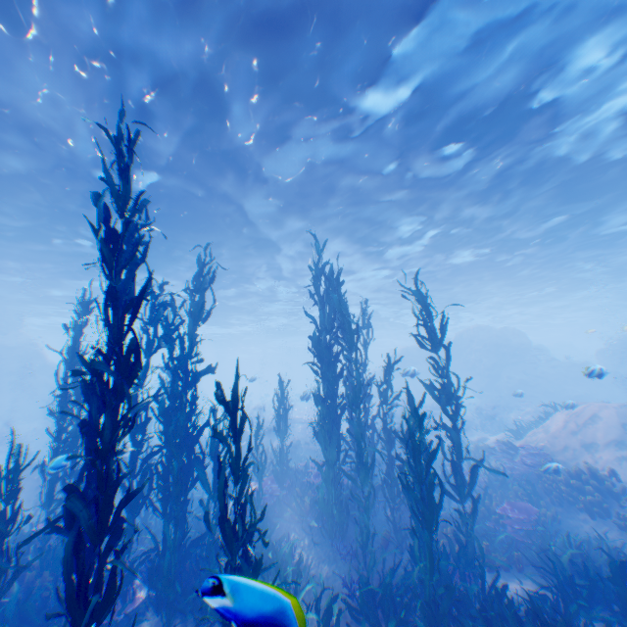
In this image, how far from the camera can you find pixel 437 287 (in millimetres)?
28047

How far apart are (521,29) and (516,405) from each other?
2771 centimetres

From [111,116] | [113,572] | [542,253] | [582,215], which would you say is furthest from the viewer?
[542,253]

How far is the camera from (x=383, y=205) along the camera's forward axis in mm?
14570

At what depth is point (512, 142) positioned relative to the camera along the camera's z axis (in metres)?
11.0

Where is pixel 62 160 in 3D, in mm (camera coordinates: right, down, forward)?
(-8686, -5299, 10836)

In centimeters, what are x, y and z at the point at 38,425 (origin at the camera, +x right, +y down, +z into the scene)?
(-2220, 906, 2533)

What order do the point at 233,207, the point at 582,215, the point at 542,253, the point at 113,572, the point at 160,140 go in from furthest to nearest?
the point at 542,253, the point at 582,215, the point at 233,207, the point at 160,140, the point at 113,572

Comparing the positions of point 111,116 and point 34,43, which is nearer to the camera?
point 34,43

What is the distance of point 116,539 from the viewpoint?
12.0ft

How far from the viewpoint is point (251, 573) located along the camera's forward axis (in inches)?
170

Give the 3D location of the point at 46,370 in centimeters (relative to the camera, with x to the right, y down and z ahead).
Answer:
(-2330, 500, 2736)

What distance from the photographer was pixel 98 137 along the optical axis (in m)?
9.96

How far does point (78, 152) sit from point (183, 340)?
8025 mm

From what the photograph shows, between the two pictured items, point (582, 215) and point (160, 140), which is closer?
point (160, 140)

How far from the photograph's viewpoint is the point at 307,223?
52.2ft

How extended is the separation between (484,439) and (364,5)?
2163 centimetres

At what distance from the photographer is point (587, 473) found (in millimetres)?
9867

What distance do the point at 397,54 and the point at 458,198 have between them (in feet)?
26.2

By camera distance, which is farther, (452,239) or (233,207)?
(452,239)

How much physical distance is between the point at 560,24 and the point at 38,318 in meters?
42.7

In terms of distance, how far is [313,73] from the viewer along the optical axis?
827 centimetres

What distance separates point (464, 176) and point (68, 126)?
46.0ft
